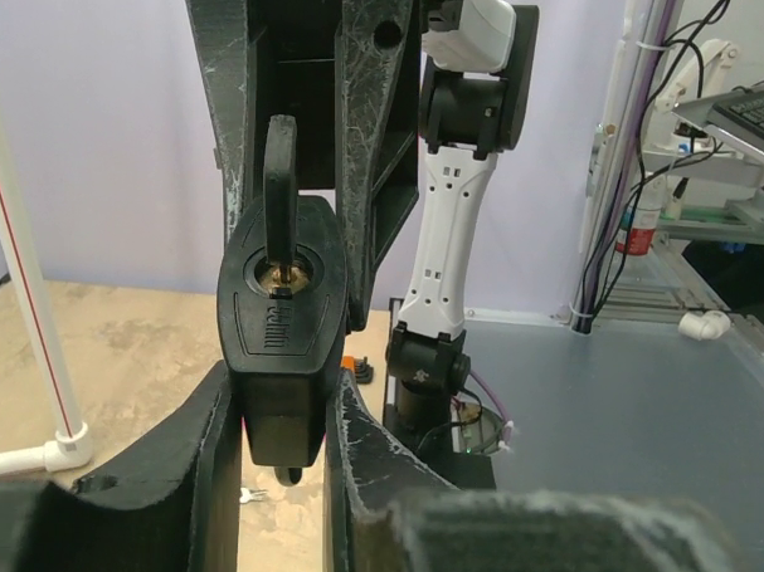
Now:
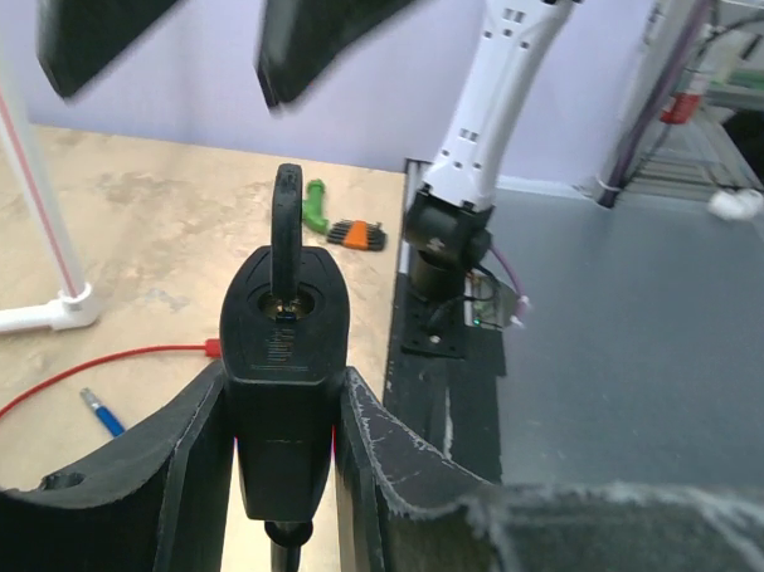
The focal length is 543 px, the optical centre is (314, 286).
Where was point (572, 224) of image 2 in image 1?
[550, 350]
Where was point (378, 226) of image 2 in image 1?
[364, 360]
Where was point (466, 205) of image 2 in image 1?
[442, 336]
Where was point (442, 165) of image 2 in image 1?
[412, 303]
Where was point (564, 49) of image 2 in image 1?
[519, 196]
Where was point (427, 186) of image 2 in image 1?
[402, 323]
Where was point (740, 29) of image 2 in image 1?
[668, 174]
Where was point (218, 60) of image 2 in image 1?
[214, 219]
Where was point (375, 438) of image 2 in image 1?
on the gripper
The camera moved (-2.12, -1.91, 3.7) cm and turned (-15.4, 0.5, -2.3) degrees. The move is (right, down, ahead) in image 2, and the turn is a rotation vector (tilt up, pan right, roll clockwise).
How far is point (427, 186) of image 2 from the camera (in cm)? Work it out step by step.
In image 1: (402, 323)
Lens distortion: small
Without the rotation = (402, 323) rotated by (15.4, -0.5, 2.3) degrees = (400, 179)
Disparity in x = 400 - 427 = -27 px
Pixels from centre = 400 - 314 = 86 px
Depth = (focal length · move right - pixels from centre · move ahead) / disparity = (543 · (-2.12) - 86 · 3.7) / (-27) = (-1151.16 - 318.2) / (-27) = -1469.36 / (-27) = 54.4 cm
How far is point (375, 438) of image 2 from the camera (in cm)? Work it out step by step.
In image 1: it moves with the camera, so can't triangulate
Estimated depth ≈ 9.2 cm
